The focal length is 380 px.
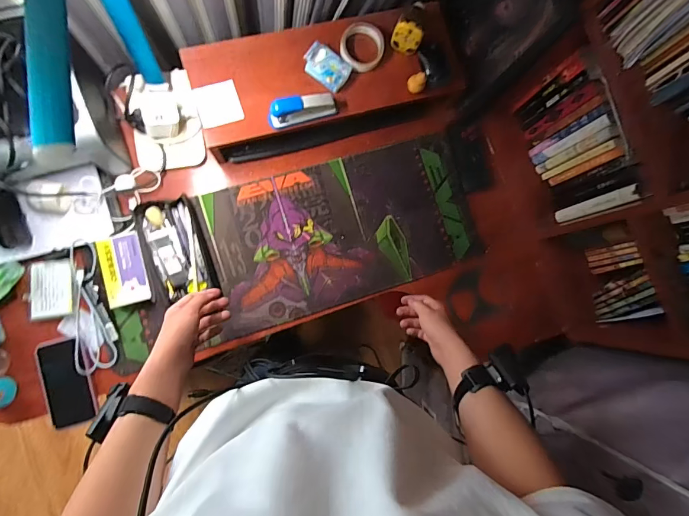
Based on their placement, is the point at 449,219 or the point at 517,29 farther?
the point at 449,219

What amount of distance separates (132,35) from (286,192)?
0.366 metres

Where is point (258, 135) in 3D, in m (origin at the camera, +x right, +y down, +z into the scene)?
(-0.163, -0.234, 0.730)

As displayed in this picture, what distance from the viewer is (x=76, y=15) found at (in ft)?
2.349

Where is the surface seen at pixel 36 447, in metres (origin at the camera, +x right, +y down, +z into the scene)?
(-1.032, 0.634, 1.286)

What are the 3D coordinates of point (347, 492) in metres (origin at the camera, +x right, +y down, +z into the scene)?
(0.002, 0.194, 0.317)

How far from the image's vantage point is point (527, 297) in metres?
0.861

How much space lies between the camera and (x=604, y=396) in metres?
0.693

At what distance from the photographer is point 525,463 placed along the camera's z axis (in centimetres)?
45.2

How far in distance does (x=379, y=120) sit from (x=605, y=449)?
734mm

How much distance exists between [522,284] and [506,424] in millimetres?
444

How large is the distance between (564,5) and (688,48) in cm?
22.5

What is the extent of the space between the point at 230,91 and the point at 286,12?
20.3 cm

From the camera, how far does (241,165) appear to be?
79.9 centimetres

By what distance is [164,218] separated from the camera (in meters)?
0.744

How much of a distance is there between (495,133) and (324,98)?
40.4 cm

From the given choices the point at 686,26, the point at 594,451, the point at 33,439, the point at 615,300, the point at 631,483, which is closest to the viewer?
the point at 686,26

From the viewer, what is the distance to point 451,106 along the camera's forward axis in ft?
2.752

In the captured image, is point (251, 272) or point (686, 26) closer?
point (686, 26)

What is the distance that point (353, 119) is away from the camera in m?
0.840

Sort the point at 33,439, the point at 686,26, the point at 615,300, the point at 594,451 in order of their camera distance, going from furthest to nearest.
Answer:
the point at 33,439, the point at 615,300, the point at 594,451, the point at 686,26

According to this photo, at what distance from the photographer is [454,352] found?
609 millimetres

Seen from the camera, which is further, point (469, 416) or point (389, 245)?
point (389, 245)
